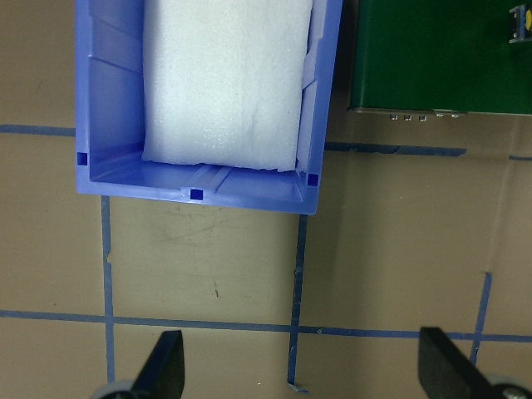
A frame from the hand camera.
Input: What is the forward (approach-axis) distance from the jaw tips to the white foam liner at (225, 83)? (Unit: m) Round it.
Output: Around 0.26 m forward.
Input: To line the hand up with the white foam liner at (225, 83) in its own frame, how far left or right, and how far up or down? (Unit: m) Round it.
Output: Move the gripper 0.06 m left and 0.15 m up.
